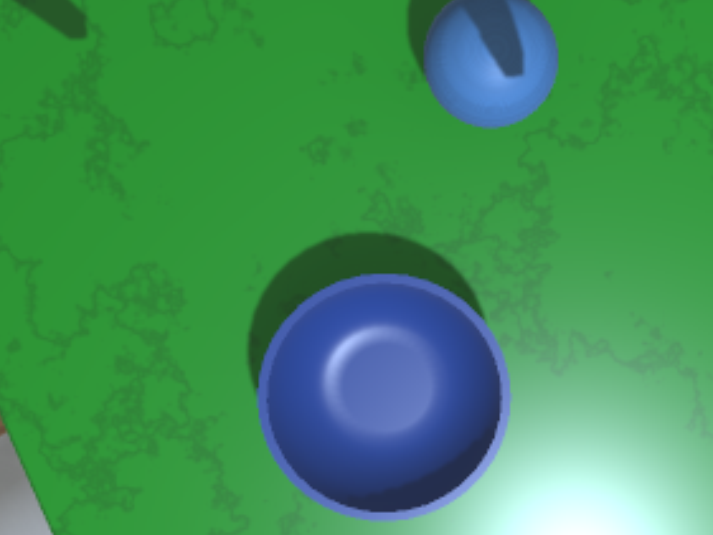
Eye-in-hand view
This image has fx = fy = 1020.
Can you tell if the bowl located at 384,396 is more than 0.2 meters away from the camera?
yes
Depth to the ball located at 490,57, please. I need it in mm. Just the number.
305
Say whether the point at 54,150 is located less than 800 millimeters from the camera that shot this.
yes
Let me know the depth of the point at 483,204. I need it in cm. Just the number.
35.0
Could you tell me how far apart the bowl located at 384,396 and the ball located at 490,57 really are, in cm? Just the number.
12.1
